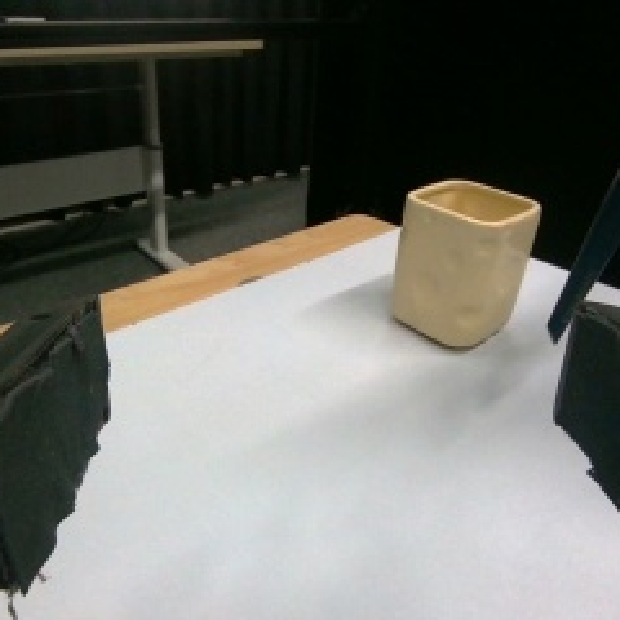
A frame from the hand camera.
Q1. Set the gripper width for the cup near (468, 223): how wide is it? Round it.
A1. roughly 4 inches

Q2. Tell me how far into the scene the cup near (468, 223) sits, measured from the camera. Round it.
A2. roughly 16 inches

